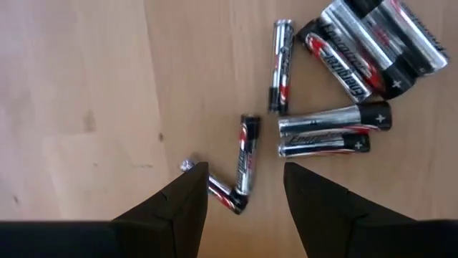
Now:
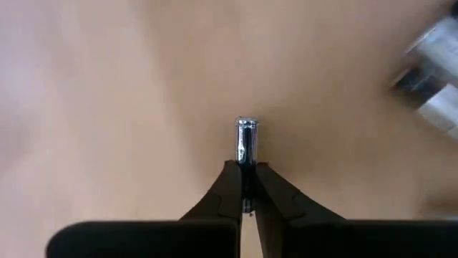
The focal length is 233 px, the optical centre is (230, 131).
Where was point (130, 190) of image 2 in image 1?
[85, 93]
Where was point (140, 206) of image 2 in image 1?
[92, 110]
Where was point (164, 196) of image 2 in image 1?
[117, 102]
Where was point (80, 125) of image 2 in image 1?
[45, 18]
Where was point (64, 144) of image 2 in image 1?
[24, 36]
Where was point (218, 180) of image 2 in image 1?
on the gripper
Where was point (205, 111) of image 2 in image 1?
[169, 22]
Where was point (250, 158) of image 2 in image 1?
moved
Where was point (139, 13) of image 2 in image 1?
out of view
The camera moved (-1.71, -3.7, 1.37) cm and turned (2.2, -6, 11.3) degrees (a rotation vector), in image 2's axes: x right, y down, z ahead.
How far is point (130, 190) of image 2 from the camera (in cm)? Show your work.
Same point in image 1: (85, 93)
Lens distortion: small
Without the rotation = (85, 93) rotated by (-2.2, 6, -11.3) degrees = (114, 129)
Shift in y = 129 - 190 = -61 px
Pixels from centre = 129 - 131 = -2 px
Depth = (focal length × move down - pixels from centre × move ahead) / shift = (233 × (-3.7) - (-2) × 1.37) / (-61) = (-862.1 - (-2.74)) / (-61) = -859.36 / (-61) = 14.1 cm
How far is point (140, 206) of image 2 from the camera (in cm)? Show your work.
Same point in image 1: (92, 110)
Lens distortion: small
Without the rotation = (92, 110) rotated by (-2.2, 6, -11.3) degrees = (123, 143)
Shift in y = 143 - 206 = -63 px
Pixels from centre = 143 - 131 = 12 px
Depth = (focal length × move down - pixels from centre × move ahead) / shift = (233 × (-3.7) - 12 × 1.37) / (-63) = (-862.1 - 16.44) / (-63) = -878.54 / (-63) = 13.9 cm
